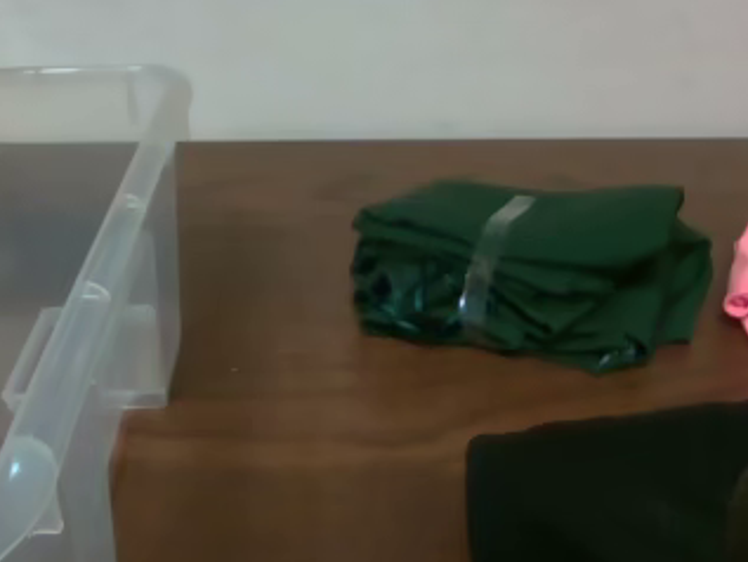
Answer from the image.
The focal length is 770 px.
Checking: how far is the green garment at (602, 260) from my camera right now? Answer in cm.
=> Approximately 36.9 cm.
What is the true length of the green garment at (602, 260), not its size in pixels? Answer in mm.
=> Approximately 192 mm.
